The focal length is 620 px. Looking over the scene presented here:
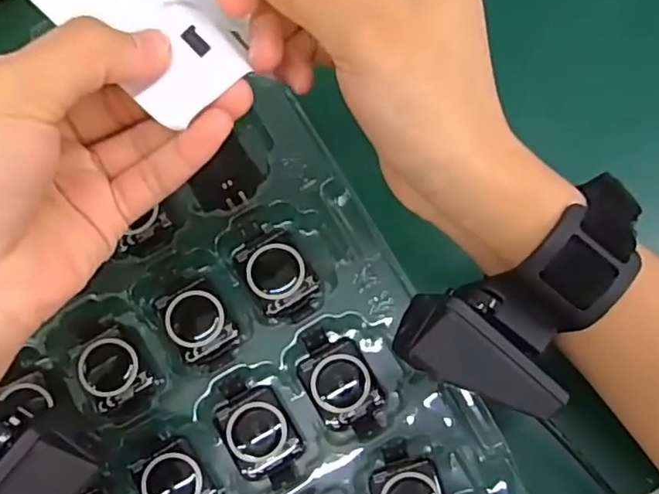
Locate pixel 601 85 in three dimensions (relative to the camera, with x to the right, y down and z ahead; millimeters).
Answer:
(212, -121, 498)

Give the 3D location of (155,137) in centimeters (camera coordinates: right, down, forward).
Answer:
(-6.0, -3.6, 23.1)

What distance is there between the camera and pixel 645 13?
46.0cm

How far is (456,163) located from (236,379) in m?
0.152

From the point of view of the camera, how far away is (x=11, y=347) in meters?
0.197

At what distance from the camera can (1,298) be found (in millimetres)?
190

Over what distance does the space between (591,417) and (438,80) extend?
0.179m

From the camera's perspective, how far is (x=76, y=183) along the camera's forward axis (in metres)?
0.230

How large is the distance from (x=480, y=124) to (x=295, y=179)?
12.7 centimetres

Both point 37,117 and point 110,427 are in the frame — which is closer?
point 37,117

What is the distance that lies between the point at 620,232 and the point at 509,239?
39 mm

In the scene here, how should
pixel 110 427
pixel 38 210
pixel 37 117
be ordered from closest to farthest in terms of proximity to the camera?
pixel 37 117, pixel 38 210, pixel 110 427

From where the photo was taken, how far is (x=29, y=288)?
0.196m

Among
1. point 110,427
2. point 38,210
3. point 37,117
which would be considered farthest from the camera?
point 110,427

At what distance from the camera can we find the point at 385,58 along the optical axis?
0.198 m

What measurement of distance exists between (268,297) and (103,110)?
0.113 metres

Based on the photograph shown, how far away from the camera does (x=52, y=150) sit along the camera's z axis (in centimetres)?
19.7

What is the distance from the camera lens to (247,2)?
0.219 m

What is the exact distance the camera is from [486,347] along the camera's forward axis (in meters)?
0.228

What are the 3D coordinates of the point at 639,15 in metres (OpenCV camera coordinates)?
(0.222, -0.159, 0.463)

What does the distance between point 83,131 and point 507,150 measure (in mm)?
149

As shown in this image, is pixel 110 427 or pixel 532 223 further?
pixel 110 427

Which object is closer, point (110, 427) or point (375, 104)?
point (375, 104)
